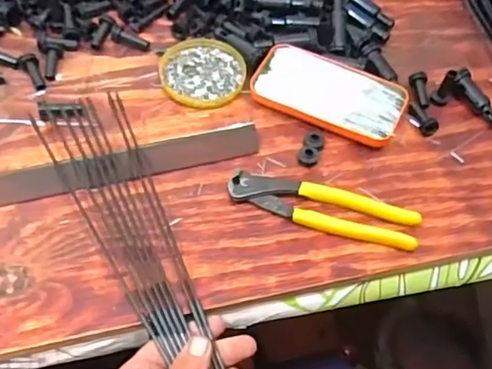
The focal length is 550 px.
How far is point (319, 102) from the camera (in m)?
0.532
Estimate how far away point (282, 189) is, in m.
0.471
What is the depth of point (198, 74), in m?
0.544
